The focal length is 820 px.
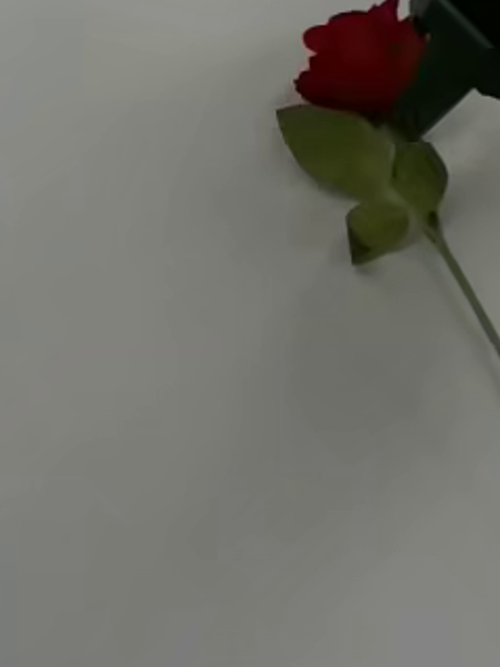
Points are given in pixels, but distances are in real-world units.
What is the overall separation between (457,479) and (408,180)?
15.8cm

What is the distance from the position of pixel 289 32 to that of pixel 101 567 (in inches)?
12.80

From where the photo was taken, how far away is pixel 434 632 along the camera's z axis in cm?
39.3

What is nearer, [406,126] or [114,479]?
[114,479]

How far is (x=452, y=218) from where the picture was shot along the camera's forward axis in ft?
1.560

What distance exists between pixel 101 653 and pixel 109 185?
0.220 m

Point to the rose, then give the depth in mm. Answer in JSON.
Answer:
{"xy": [365, 57], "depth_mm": 411}

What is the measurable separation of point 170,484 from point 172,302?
8.8cm

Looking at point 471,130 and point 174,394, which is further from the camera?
point 471,130

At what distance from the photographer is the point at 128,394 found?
1.305 ft

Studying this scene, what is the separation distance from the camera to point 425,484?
416 millimetres

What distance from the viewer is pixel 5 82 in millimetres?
438

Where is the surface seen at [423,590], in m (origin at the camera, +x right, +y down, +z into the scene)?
(0.081, 0.119, 0.398)

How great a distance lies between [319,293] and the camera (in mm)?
438

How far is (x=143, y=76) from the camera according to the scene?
46.0cm

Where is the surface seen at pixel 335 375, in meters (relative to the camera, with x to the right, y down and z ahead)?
(0.044, 0.020, 0.425)

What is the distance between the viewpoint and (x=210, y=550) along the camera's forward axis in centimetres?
38.3
